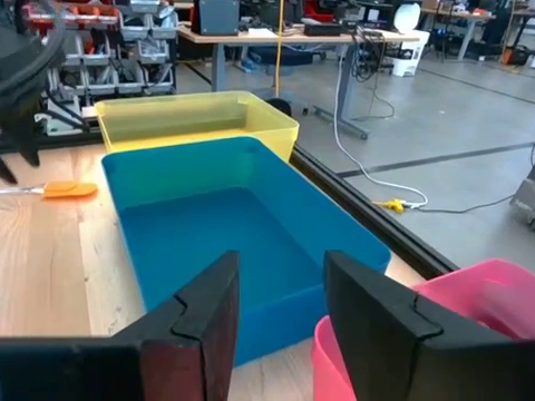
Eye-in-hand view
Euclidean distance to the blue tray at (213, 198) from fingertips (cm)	34
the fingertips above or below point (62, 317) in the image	above
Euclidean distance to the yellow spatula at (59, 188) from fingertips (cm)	40
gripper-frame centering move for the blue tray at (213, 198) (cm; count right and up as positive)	[-5, -10]
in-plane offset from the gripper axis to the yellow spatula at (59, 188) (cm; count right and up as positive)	[-24, -8]
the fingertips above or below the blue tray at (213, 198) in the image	below
